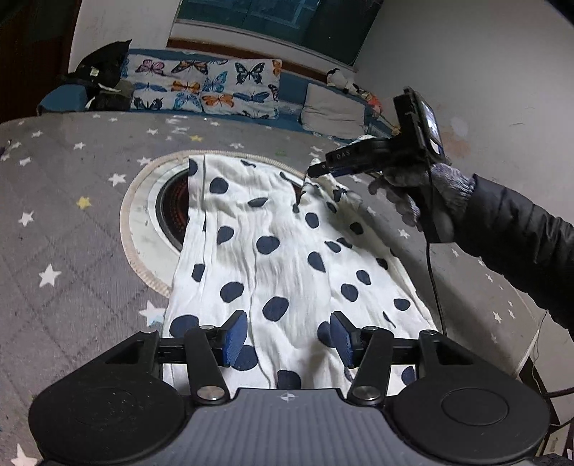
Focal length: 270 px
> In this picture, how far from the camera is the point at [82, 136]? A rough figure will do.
30 centimeters from the camera.
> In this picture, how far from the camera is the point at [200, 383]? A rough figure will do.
6 centimeters from the camera.
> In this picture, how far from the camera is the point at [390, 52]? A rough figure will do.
208 centimeters from the camera.
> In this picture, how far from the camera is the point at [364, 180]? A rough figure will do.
51 centimeters from the camera.
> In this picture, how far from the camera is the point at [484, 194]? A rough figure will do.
24 centimeters from the camera.
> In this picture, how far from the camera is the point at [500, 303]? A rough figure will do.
37 centimeters from the camera.
